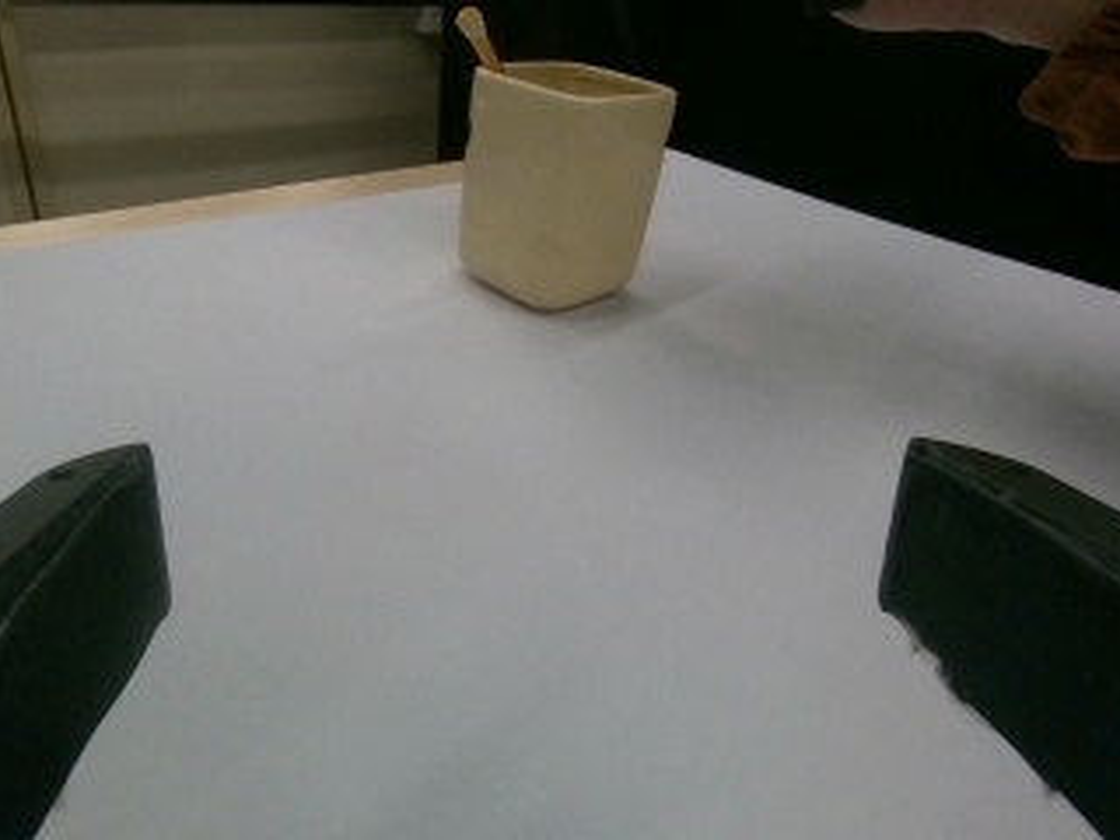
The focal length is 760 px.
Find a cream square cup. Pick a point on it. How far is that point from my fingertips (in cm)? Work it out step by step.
Where the fingertips would meet: pixel (513, 471), depth: about 11.4 cm
Cream square cup: pixel (568, 120), depth: about 34.5 cm
Forward = object depth - fingertip depth = 34.5 - 11.4 = 23.1 cm
Right of the fingertips: about 4.5 cm
Down from the fingertips: about -14.4 cm
Straight-line distance = sqrt(forward^2 + right^2 + down^2) = sqrt(23.1^2 + 4.5^2 + (-14.4)^2) = 27.6 cm
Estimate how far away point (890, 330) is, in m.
0.430
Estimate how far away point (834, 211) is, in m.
0.615
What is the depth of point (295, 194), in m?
0.583
